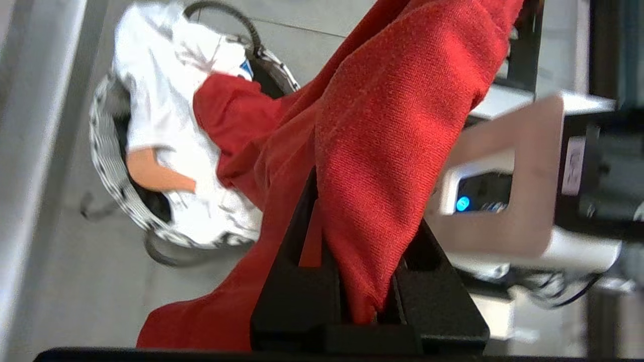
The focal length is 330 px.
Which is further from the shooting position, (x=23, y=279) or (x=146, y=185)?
(x=23, y=279)

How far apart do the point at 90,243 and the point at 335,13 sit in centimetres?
94.4

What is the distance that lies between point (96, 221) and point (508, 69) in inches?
37.98

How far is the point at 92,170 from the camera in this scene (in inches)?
32.78

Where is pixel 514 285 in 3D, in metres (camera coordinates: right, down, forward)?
(0.289, 0.153, 0.488)

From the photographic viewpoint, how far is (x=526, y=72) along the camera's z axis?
53.3cm

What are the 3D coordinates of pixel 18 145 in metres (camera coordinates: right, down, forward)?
(-0.620, -0.080, 0.665)

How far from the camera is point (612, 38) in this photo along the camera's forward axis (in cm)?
106.9

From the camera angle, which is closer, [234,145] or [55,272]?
[234,145]

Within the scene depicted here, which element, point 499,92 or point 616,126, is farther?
point 499,92

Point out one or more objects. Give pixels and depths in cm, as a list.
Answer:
- laundry basket (108, 165): 55.4 cm
- white cloth (160, 116): 55.8 cm

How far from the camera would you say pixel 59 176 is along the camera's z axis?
2.600 ft

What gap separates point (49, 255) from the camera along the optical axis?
31.18 inches

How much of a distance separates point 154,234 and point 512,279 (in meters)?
0.58

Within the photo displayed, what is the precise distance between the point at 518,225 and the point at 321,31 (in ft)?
2.95

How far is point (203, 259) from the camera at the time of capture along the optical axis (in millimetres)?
857

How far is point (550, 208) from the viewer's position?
0.25 meters

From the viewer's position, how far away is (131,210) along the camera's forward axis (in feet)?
1.79
